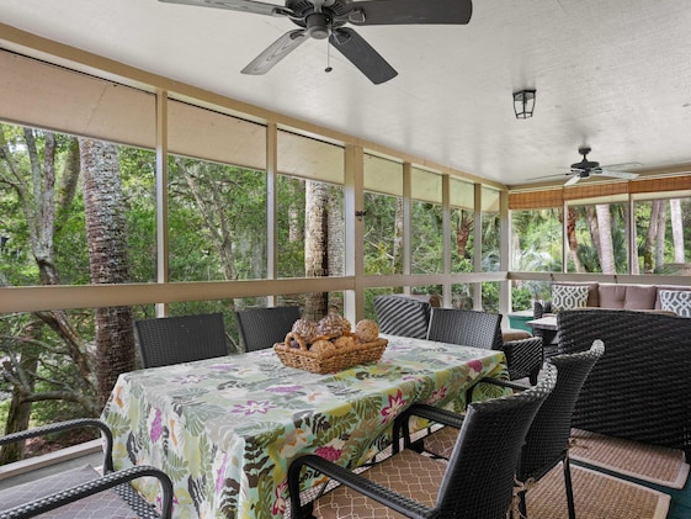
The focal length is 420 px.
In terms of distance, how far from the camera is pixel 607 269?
7381mm

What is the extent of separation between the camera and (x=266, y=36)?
2634 mm

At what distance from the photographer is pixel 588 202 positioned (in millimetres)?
7130

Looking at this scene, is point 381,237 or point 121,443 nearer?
point 121,443

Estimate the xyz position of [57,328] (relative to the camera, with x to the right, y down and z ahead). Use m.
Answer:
(-2.96, 0.71, 4.44)

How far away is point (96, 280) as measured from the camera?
12.1ft

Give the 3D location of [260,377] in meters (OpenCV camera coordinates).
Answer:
(-0.37, 0.51, 1.86)

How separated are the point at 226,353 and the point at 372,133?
10.3 feet

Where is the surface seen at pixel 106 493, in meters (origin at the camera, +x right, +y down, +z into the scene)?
(-0.81, 0.80, 1.47)

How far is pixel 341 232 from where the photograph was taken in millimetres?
5624

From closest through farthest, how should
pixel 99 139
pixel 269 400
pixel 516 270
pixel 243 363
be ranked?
1. pixel 269 400
2. pixel 243 363
3. pixel 99 139
4. pixel 516 270

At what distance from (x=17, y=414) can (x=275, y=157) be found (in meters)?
3.42

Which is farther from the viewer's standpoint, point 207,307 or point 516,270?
point 516,270

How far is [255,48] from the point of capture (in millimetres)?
2789

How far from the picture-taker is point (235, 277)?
5597mm

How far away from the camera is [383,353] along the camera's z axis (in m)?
2.30

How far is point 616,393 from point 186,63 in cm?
374

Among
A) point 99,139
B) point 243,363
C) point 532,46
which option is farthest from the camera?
point 99,139

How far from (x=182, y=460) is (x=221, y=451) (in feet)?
0.89

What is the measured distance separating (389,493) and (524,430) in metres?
0.44

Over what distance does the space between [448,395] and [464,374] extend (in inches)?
5.3

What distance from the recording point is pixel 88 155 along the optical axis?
4055 mm

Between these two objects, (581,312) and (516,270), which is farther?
(516,270)
